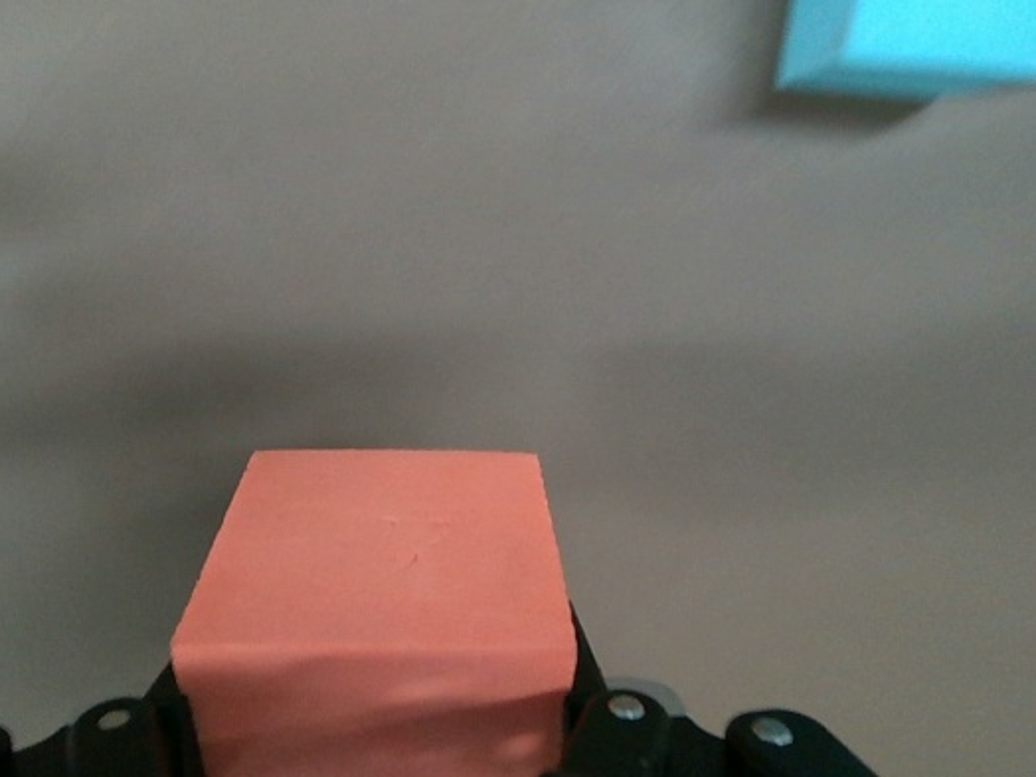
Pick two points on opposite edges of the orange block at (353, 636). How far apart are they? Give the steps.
True size ~ 6.2 cm
Edges: (174, 636), (574, 636)
Size in the image = 574 - 174 = 400 px
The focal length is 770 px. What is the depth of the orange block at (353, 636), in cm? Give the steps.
Distance from the camera = focal length * true size / size in the image = 770 * 6.2 / 400 = 11.9 cm
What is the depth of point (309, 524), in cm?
14.6
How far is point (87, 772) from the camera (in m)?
0.099
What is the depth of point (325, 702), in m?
0.119
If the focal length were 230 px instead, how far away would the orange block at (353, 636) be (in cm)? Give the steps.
Distance from the camera = focal length * true size / size in the image = 230 * 6.2 / 400 = 3.6 cm
